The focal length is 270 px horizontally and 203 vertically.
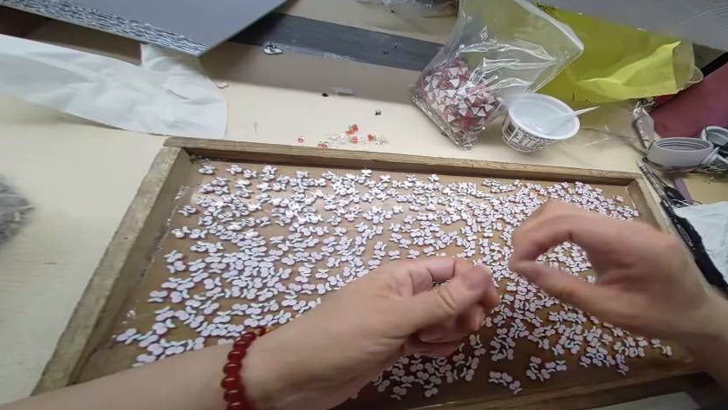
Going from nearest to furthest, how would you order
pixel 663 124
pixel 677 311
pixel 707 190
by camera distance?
1. pixel 677 311
2. pixel 707 190
3. pixel 663 124

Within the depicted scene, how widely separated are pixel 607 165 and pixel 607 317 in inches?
12.05

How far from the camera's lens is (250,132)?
0.307 metres

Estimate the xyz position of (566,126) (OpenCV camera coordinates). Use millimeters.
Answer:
(231, -124, 265)

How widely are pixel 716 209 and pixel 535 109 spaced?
0.267 m

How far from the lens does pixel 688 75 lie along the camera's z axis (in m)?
0.227

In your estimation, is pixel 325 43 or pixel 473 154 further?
pixel 325 43

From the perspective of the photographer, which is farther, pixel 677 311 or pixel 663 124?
pixel 663 124

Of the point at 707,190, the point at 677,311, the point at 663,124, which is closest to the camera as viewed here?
the point at 677,311

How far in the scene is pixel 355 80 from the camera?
345 mm

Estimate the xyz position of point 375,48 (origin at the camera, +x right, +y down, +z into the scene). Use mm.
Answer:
(18, -273, 373)

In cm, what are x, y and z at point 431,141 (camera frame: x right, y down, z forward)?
(7.6, -9.5, 30.0)

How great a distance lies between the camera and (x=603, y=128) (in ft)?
1.005

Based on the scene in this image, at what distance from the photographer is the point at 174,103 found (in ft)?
1.027

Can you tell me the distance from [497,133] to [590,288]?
274mm

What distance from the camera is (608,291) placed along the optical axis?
0.340 ft

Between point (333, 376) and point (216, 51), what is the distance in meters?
0.419

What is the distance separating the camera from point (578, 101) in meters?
0.300

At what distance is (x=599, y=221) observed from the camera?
10.6 centimetres

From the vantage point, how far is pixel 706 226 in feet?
0.661

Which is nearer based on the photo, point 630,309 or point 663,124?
point 630,309

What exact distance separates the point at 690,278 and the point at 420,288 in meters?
0.133

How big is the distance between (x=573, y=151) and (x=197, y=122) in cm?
40.7
